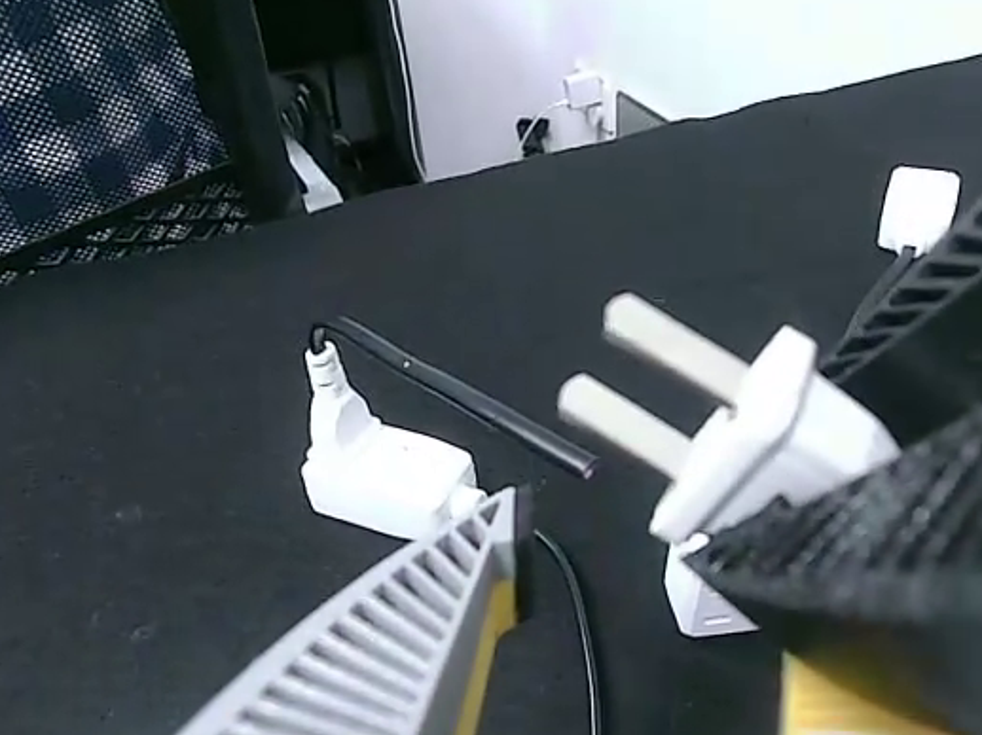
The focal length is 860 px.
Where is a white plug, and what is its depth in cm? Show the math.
Position in the image: (378, 476)
Opposite edges: (323, 514), (393, 427)
Apparent span = √((393 − 323)² + (514 − 427)²) = 112 px
Physical span ≈ 3.5 cm
Depth = focal length × physical span / apparent span = 860 × 3.5 / 112 = 26.9 cm
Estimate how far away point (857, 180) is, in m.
0.447
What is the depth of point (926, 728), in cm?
7.9
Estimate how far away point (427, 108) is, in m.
1.536
